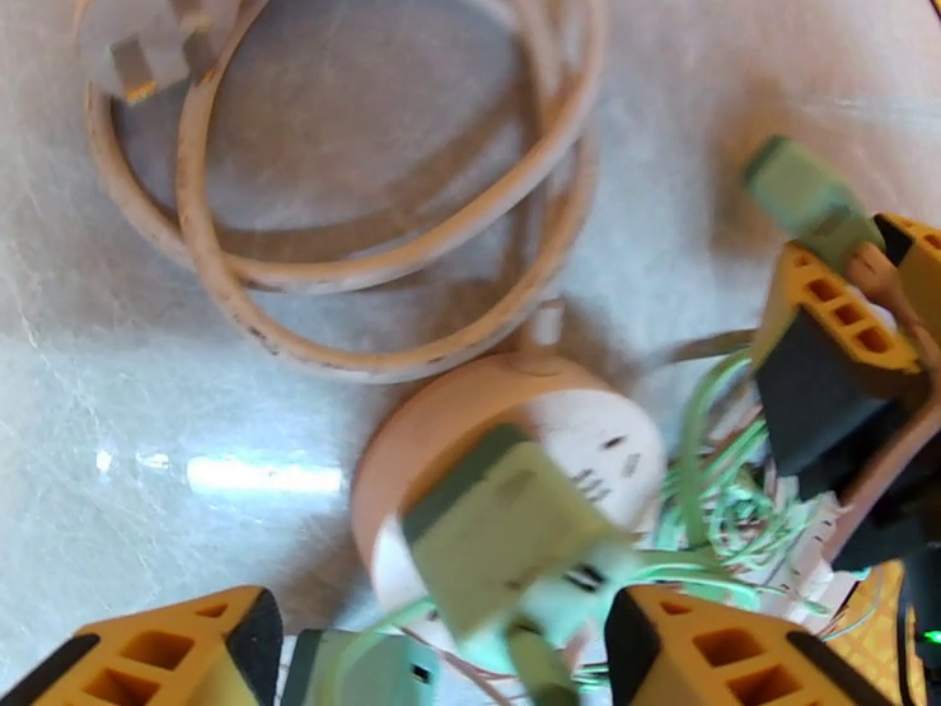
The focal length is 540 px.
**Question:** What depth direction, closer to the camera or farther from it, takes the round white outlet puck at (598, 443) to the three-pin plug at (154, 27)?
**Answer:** closer

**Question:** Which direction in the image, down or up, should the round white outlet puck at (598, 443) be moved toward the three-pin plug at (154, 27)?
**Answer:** up

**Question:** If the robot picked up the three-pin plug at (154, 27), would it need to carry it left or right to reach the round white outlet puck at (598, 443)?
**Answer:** right

